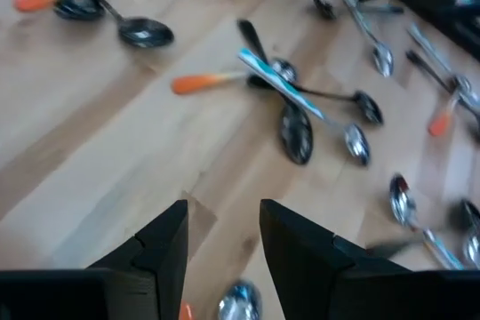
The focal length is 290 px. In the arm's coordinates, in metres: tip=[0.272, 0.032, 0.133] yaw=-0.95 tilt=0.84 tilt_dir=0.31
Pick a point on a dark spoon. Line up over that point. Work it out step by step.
Dark spoon: at (93, 12)
Where the gripper would land: (155, 257)
Offset right in the picture ≈ -0.081 m
Offset up in the picture ≈ 0.222 m
Picture right, in the arm's axes = (cos(yaw), sin(yaw)) = (cos(-0.95), sin(-0.95)) = (0.582, -0.813)
Picture up, in the arm's axes = (-sin(yaw), cos(yaw)) = (0.813, 0.582)
Move = offset right × picture right + offset up × picture up = -0.081 × (0.582, -0.813) + 0.222 × (0.813, 0.582) = (0.133, 0.195) m
Goal = tip + move = (0.272, 0.032) + (0.133, 0.195) = (0.405, 0.227) m
Distance to move = √(0.133² + 0.195²) = 0.236 m
Lined up already (within 0.02 m)? 0.236 ≥ 0.02, so no
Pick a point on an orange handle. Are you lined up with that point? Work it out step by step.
Orange handle: at (190, 84)
Where the gripper would land: (155, 257)
Offset right in the picture ≈ 0.024 m
Offset up in the picture ≈ 0.172 m
Picture right, in the arm's axes = (cos(yaw), sin(yaw)) = (cos(-0.95), sin(-0.95)) = (0.582, -0.813)
Picture up, in the arm's axes = (-sin(yaw), cos(yaw)) = (0.813, 0.582)
Move = offset right × picture right + offset up × picture up = 0.024 × (0.582, -0.813) + 0.172 × (0.813, 0.582) = (0.154, 0.081) m
Goal = tip + move = (0.272, 0.032) + (0.154, 0.081) = (0.426, 0.113) m
Distance to move = √(0.154² + 0.081²) = 0.174 m
Lined up (within 0.02 m)? 0.174 ≥ 0.02, so no
